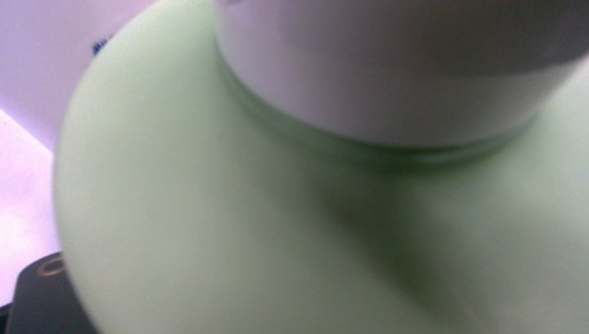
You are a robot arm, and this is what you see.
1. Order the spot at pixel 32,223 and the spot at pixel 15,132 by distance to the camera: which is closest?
The spot at pixel 32,223.
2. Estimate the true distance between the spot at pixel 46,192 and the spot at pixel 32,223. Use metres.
Around 0.028 m.
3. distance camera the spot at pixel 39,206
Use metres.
Around 0.246 m.
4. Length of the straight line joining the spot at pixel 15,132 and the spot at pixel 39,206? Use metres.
Around 0.097 m.
